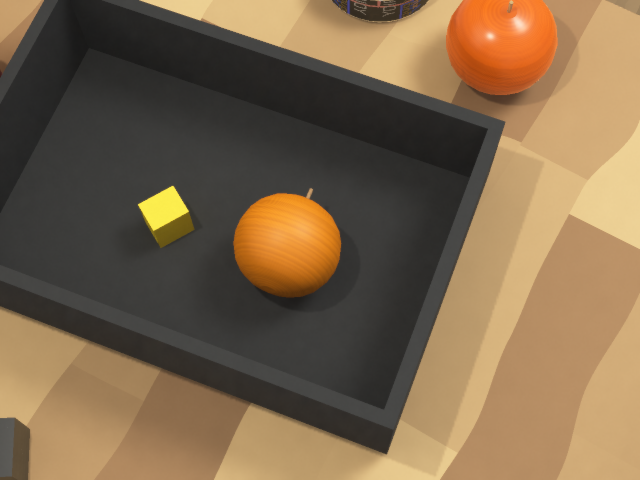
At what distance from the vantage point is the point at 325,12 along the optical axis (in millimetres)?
764

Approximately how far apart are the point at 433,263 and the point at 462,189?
0.184 ft

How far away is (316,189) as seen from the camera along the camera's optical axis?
0.710 metres

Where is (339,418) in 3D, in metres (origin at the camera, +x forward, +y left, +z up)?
(0.605, -0.011, -0.101)

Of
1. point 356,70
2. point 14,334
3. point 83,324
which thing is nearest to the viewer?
point 83,324

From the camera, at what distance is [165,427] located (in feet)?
2.153

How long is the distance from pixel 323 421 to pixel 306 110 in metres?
0.210

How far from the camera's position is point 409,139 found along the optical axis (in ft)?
2.280

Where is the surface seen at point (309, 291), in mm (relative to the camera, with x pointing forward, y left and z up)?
(651, 6, -31)

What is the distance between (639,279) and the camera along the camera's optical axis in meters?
0.688

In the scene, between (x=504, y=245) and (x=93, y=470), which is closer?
(x=93, y=470)

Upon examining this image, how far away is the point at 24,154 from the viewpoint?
0.711 metres

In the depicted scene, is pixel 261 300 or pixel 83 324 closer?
pixel 83 324

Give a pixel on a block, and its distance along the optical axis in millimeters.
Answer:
(166, 216), 671 millimeters

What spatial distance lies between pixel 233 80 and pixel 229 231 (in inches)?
4.00

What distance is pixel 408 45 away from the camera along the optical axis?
75.3 cm

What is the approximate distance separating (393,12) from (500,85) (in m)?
0.100

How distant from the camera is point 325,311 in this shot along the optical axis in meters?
0.679
